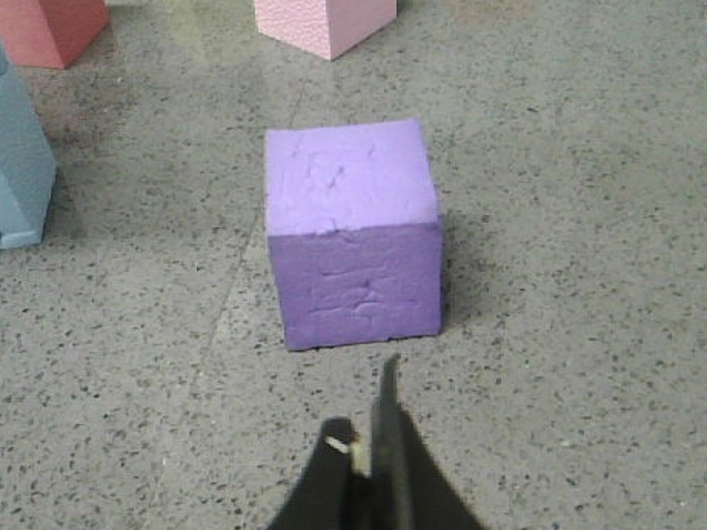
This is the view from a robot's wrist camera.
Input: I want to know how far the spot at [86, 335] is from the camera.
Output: approximately 0.299m
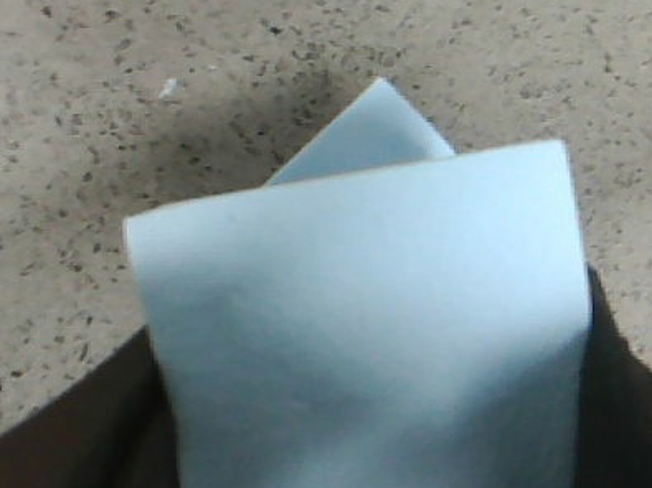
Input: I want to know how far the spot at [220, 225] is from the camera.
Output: approximately 0.101m
